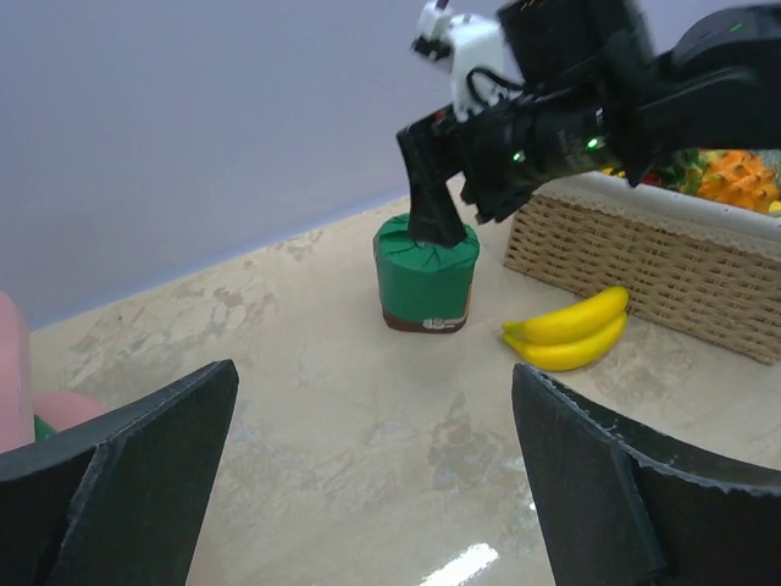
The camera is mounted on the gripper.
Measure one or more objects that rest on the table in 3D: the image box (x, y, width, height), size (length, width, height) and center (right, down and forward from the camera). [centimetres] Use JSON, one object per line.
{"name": "yellow banana", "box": [504, 286, 126, 59], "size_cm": [15.6, 4.6, 6.2], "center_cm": [21.3, 4.4, 55.7]}

